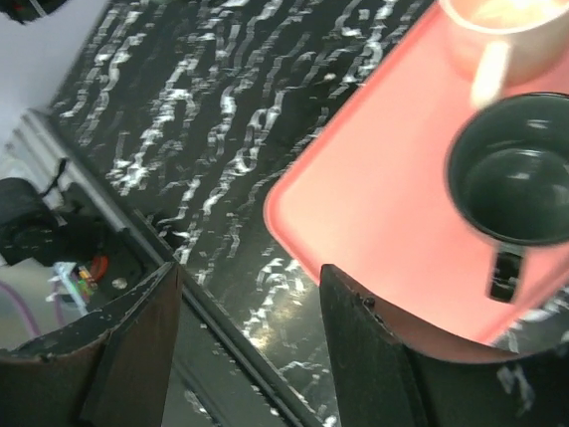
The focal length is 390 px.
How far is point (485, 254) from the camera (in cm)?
29.8
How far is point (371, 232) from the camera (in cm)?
34.3
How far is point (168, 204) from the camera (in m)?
0.47
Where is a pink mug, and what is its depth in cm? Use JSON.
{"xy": [504, 11], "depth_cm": 31.4}
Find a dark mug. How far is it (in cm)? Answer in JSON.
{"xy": [514, 181], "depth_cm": 28.8}
